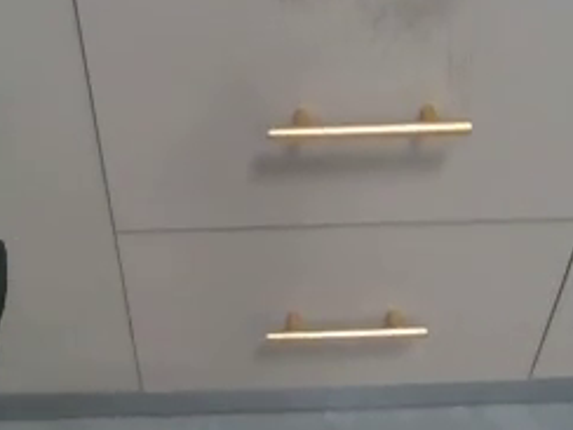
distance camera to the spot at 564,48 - 559 millimeters
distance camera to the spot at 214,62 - 537 millimeters
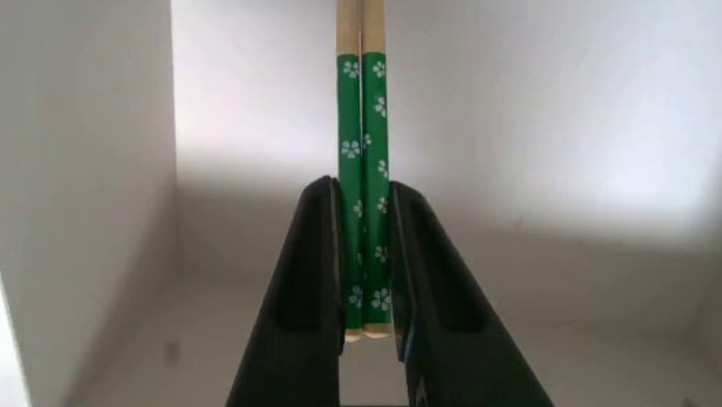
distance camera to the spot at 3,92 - 112 millimeters
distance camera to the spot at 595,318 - 279 millimeters
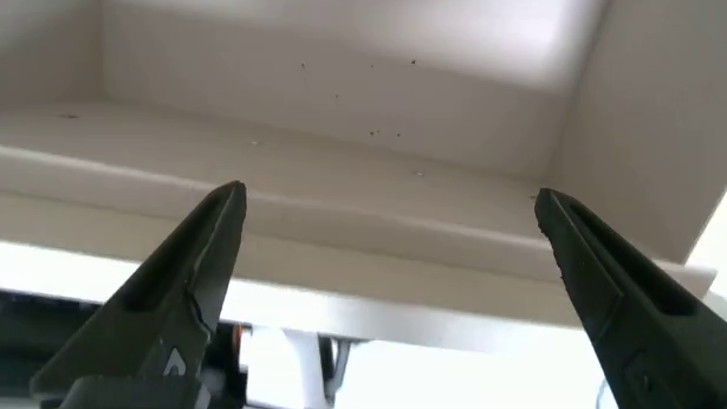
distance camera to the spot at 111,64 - 243 millimeters
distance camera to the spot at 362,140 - 257 millimeters
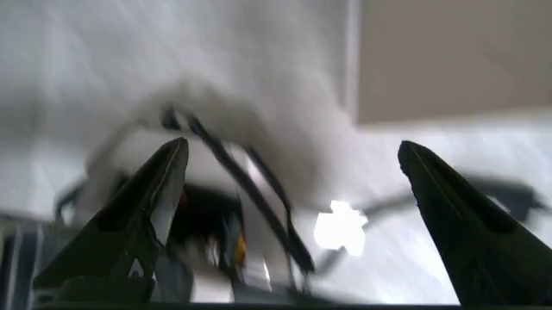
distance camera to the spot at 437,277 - 731 millimeters
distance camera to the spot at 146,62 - 773 millimeters
